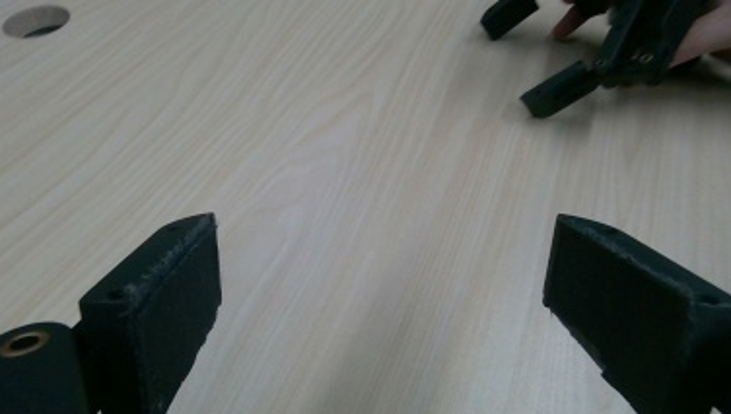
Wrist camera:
Camera distance of pixel column 570, row 226? A rough figure will do. Don't use digits. Nine centimetres.
How much extra distance from the camera does pixel column 259, row 327 have compared with pixel column 94, row 302? A rough figure will do. Don't use digits. Thirteen centimetres.
Tell me how far into the scene pixel column 315, row 154 sits, measured from the camera. A rough figure will do. Don't use digits. Twenty-six centimetres.
Find the distance between pixel column 490, row 74 and the camera. A rough figure will do. Don't use digits. Thirty-two centimetres.
distance from camera to pixel column 154, row 69? A rough figure will do. Don't use digits. Thirty centimetres.
